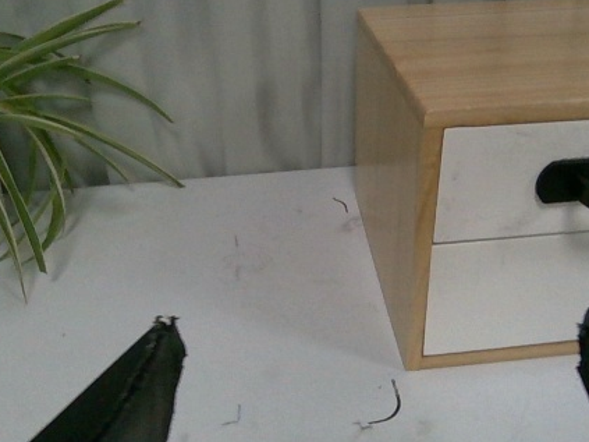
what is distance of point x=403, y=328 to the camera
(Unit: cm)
Looks like 41.1cm.
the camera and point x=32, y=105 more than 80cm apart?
no
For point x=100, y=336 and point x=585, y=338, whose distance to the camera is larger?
I'd go with point x=100, y=336.
